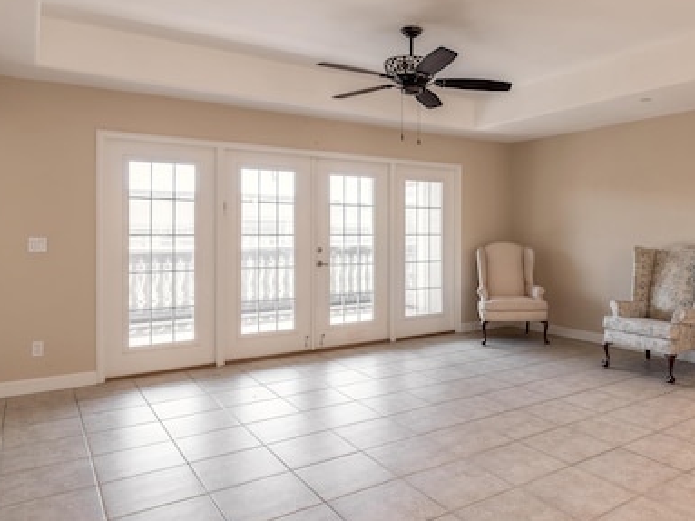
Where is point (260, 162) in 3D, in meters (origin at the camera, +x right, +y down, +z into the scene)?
(-0.83, -0.98, 5.74)

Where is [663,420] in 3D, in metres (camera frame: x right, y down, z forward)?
(2.16, 1.10, 3.61)

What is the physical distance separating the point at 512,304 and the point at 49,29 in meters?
4.90

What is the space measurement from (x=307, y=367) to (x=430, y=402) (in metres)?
1.56

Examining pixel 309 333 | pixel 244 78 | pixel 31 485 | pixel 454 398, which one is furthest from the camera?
pixel 309 333

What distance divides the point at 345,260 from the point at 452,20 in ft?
9.89

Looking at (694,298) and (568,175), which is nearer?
(694,298)

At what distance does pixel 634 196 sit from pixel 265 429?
435 centimetres

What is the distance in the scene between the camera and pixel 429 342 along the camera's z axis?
21.1 ft

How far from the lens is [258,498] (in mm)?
2920

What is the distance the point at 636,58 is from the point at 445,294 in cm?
354

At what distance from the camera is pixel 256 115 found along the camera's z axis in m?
5.68

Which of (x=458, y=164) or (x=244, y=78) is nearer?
(x=244, y=78)

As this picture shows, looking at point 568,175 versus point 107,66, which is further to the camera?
point 568,175

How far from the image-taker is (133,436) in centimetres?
387

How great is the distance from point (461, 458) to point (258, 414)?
1577 millimetres

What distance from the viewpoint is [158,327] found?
543 centimetres

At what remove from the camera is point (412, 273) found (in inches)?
264

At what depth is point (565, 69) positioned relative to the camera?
502 centimetres

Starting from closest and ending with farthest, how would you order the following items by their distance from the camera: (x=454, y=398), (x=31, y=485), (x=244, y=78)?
(x=31, y=485) → (x=454, y=398) → (x=244, y=78)

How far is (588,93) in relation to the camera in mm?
4868

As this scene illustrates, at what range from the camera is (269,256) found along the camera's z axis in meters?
5.82

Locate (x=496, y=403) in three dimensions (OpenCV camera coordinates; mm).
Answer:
(1123, 1069, 4131)
